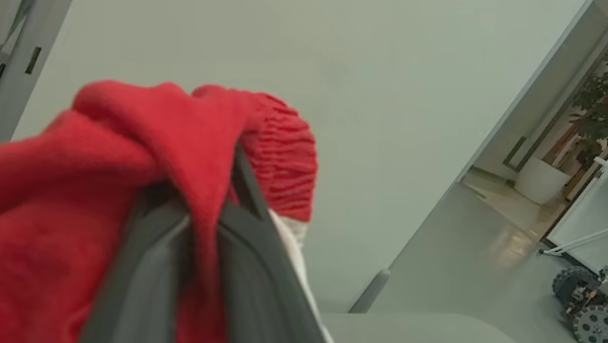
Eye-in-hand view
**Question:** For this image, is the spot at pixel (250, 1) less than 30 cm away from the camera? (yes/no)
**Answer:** no

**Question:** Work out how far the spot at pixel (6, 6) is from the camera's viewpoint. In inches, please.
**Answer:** 17.8 in

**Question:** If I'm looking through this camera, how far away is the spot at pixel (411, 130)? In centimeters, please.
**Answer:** 103.0 cm

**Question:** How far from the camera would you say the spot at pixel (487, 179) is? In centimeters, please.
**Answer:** 453.0 cm

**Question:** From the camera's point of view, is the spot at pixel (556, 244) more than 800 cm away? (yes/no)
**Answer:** no

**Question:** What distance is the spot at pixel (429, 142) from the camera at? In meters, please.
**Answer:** 1.096 m

